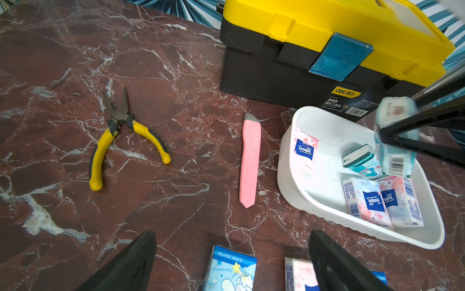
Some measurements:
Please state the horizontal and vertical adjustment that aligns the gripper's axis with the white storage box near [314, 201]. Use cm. Right 10.2 cm, down 6.1 cm
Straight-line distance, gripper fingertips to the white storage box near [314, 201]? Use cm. 14.7 cm
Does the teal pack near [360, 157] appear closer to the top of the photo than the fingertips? Yes
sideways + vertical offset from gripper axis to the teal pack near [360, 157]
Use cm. Right 23.1 cm, down 6.3 cm
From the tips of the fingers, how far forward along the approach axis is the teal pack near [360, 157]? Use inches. 7.5 in
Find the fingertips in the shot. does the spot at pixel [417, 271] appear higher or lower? Lower
